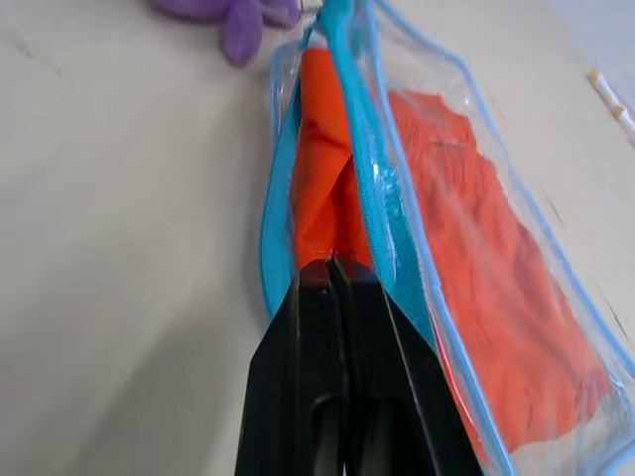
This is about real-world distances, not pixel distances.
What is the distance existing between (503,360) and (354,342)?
15.5 centimetres

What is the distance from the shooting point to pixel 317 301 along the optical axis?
7.0 centimetres

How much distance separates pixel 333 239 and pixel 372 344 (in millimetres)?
75

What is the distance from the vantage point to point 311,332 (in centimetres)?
6.4

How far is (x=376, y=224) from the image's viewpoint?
0.384ft

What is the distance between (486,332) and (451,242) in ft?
0.16

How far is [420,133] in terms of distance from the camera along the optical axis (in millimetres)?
239

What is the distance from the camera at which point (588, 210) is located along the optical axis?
1.220ft

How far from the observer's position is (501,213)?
0.24m

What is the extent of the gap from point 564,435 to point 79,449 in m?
0.20

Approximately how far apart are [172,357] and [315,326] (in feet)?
0.29

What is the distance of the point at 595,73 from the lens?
2.357ft

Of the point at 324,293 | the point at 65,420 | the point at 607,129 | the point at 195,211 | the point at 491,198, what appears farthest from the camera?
the point at 607,129

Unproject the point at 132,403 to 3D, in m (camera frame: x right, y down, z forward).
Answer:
(-0.056, 0.053, 0.122)

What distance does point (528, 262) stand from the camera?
0.769ft

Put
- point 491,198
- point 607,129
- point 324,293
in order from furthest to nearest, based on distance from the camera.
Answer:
point 607,129
point 491,198
point 324,293

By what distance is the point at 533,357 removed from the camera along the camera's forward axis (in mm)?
196

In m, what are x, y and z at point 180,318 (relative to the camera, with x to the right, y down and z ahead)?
(-0.048, 0.030, 0.142)

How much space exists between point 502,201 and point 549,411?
0.415ft

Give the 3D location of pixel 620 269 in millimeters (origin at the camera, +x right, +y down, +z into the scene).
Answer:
(262, 28, 326)

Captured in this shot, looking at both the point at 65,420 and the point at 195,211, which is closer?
the point at 65,420

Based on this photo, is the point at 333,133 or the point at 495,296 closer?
the point at 333,133
